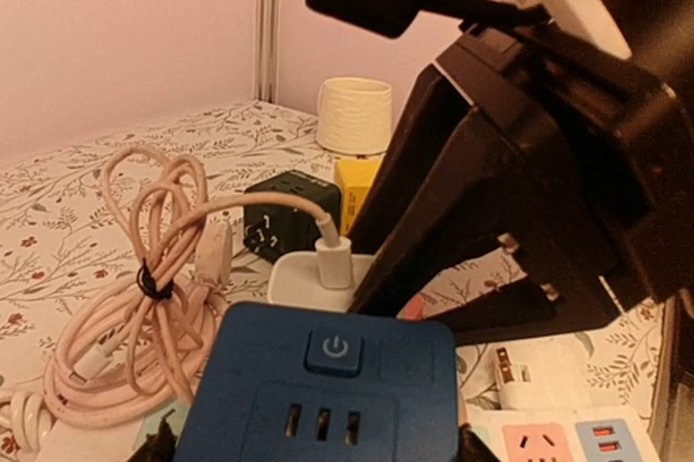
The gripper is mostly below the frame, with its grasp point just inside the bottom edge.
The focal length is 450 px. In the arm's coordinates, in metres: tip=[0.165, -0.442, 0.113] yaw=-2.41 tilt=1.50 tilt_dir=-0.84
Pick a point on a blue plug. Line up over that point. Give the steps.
Blue plug: at (317, 446)
Where the gripper would land: (310, 457)
Gap right in the image ≈ 0.001 m
Gap up in the image ≈ -0.005 m (measured in the arm's xy plane; from this camera angle, the point appears above the landing spot)
Image right, in the arm's axes = (cos(yaw), sin(yaw)) = (cos(-2.41), sin(-2.41)) = (-0.744, -0.668)
Image up, in the arm's axes = (-sin(yaw), cos(yaw)) = (0.668, -0.744)
Move = gap right × image right + gap up × image up = 0.001 × (-0.744, -0.668) + (-0.005) × (0.668, -0.744) = (-0.004, 0.003) m
New position = tip + move = (0.165, -0.442) + (-0.004, 0.003) = (0.161, -0.439) m
Distance to move = √((-0.004)² + 0.003²) = 0.005 m
Already lined up (within 0.02 m)? 0.005 < 0.02, so yes
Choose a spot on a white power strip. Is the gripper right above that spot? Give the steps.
White power strip: at (586, 461)
Where the gripper would land: (310, 457)
Gap right in the image ≈ 0.136 m
Gap up in the image ≈ 0.035 m
Image right, in the arm's axes = (cos(yaw), sin(yaw)) = (cos(-2.41), sin(-2.41)) = (-0.744, -0.668)
Image up, in the arm's axes = (-sin(yaw), cos(yaw)) = (0.668, -0.744)
Move = gap right × image right + gap up × image up = 0.136 × (-0.744, -0.668) + 0.035 × (0.668, -0.744) = (-0.078, -0.117) m
New position = tip + move = (0.165, -0.442) + (-0.078, -0.117) = (0.087, -0.559) m
Distance to move = √((-0.078)² + (-0.117)²) = 0.141 m
Lined up (within 0.02 m)? 0.141 ≥ 0.02, so no
